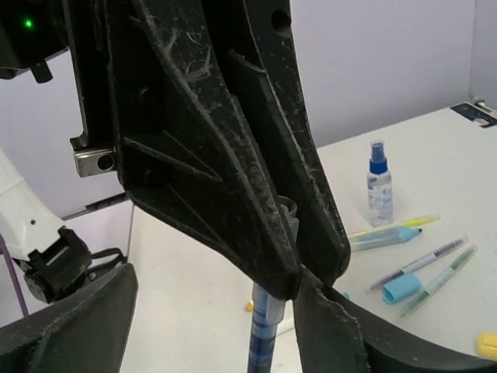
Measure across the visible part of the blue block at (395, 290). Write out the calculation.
True size ≈ 4.7 cm
Edges: (382, 297), (419, 279)
Size in pixels = sqrt((419 - 382)^2 + (297 - 279)^2) = 41 px
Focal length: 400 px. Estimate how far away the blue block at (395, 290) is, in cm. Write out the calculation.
Distance = focal length * true size / size in pixels = 400 * 4.7 / 41 = 45.9 cm
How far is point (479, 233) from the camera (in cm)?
51.9
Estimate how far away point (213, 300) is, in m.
0.560
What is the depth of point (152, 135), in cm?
14.5
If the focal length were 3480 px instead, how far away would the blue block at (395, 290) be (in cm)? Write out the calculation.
Distance = focal length * true size / size in pixels = 3480 * 4.7 / 41 = 398.9 cm
